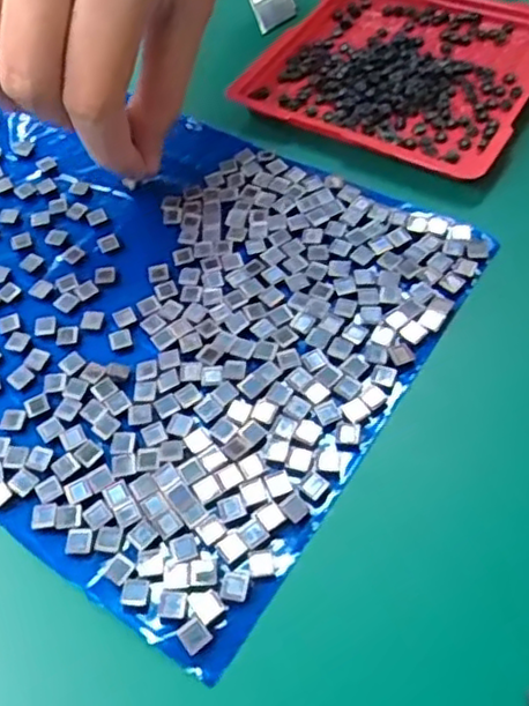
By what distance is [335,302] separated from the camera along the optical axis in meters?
0.218

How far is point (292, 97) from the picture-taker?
10.85 inches

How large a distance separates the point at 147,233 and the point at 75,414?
6.9 centimetres

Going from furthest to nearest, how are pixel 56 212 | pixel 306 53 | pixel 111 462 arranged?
1. pixel 306 53
2. pixel 56 212
3. pixel 111 462

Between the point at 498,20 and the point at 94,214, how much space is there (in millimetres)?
177

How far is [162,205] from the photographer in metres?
0.248

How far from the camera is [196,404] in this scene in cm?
20.3

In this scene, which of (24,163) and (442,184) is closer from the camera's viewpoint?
(442,184)

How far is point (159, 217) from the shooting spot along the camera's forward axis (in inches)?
9.68

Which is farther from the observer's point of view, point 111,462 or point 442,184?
point 442,184

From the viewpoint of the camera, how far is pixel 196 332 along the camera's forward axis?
0.216 m

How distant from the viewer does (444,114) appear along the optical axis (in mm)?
262

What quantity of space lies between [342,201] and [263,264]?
36 mm

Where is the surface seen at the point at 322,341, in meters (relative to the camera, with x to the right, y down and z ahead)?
(0.016, -0.003, 0.211)

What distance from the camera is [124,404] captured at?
20.5 centimetres

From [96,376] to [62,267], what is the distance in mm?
45

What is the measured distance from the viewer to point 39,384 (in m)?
0.212

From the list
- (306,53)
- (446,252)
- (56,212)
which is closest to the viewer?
(446,252)

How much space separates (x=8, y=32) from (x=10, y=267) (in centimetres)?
7.4

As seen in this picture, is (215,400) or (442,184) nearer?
(215,400)

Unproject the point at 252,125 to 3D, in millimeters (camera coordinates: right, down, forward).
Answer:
(-4, -83, 269)

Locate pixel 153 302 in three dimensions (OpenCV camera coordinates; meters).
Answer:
(-0.034, -0.015, 0.225)

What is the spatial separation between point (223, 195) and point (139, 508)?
11.1 cm
